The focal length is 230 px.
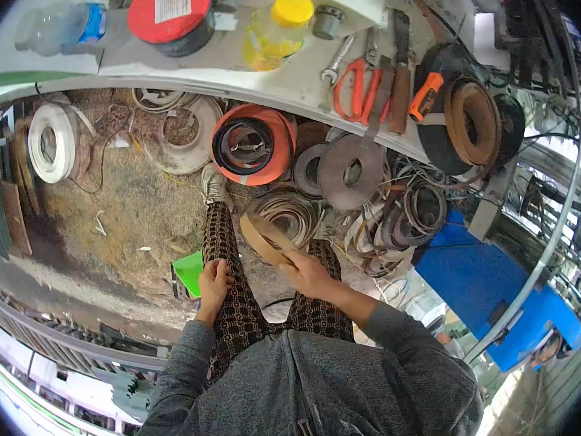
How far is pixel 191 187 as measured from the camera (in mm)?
850

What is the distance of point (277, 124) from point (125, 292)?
1194 millimetres

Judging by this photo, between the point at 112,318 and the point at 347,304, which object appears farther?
the point at 112,318

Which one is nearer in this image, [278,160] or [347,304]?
[347,304]

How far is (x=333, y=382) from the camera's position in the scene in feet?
0.548

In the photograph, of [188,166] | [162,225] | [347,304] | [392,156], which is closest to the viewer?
[347,304]

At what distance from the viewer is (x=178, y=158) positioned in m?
0.728

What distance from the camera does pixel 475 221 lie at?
54.3 cm

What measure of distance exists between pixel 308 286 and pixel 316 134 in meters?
0.592

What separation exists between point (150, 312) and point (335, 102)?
4.716ft

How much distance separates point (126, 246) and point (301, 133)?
36.85 inches

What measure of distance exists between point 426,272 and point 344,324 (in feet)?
2.601

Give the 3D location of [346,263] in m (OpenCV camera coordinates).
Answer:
(0.321, 0.258, 1.232)

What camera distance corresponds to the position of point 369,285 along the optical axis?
1363mm

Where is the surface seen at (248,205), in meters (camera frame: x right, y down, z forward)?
(-0.175, -0.052, 0.934)

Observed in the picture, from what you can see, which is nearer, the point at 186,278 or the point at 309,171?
the point at 309,171

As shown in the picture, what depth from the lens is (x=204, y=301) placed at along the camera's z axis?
16.22 inches

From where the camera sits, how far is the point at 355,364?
0.624 feet

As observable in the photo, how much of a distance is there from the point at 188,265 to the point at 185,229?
176 mm

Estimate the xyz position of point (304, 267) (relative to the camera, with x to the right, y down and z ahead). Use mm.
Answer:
(25, 88, 396)

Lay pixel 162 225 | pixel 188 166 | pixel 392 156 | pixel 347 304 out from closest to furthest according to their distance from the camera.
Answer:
pixel 347 304 → pixel 188 166 → pixel 162 225 → pixel 392 156

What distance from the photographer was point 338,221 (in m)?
1.108

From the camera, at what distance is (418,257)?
1.086 m
